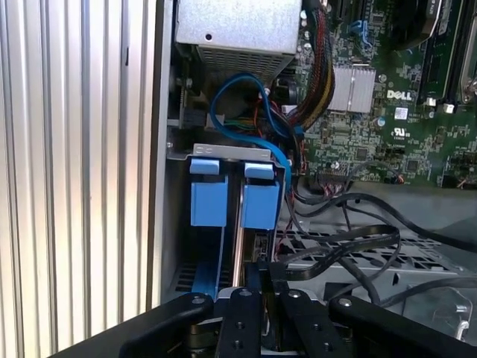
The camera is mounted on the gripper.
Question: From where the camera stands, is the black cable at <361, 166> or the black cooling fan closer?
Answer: the black cooling fan

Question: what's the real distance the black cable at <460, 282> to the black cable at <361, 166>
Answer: It's about 0.135 m.

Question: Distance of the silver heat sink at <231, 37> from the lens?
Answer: That's 0.149 m.

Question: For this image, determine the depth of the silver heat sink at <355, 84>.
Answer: Maybe 0.286 m.

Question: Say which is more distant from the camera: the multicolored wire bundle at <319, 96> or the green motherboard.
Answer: The green motherboard is the more distant one.

